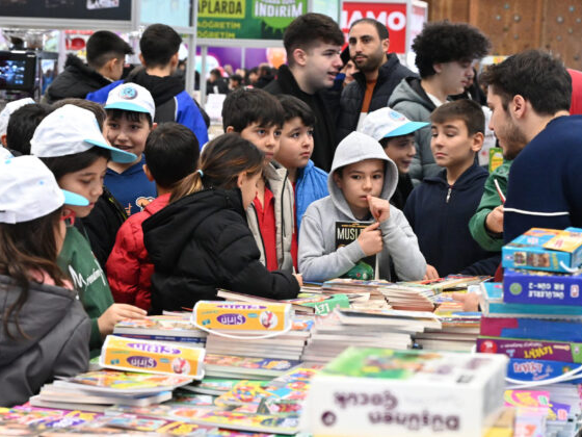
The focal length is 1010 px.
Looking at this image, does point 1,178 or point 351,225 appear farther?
point 351,225

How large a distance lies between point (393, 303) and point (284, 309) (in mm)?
822

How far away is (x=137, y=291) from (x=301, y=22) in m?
2.38

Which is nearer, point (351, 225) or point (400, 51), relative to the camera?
point (351, 225)

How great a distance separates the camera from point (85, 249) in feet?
10.5

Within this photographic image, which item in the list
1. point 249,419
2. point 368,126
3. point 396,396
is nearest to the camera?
point 396,396

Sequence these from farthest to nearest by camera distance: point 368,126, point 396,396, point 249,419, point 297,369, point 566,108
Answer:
point 368,126
point 566,108
point 297,369
point 249,419
point 396,396

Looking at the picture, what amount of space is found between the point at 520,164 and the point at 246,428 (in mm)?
1430

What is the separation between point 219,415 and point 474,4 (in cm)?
2447

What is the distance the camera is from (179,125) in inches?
169

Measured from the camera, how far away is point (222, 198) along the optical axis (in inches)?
137

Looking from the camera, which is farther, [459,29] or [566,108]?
[459,29]

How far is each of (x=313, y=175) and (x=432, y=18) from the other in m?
22.2

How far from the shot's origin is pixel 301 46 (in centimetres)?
564

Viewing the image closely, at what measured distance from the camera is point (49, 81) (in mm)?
8474

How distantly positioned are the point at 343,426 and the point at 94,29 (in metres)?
5.71

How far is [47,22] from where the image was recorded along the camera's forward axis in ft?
22.9

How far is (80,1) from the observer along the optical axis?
6850 millimetres

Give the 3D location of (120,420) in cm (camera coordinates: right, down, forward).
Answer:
(-39, 46, 230)

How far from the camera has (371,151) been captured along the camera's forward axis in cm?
419

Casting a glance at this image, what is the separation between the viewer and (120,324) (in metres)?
2.96

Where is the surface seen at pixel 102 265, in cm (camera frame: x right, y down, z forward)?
(-75, 19, 403)

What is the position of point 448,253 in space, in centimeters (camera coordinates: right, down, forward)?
(73, 16, 463)
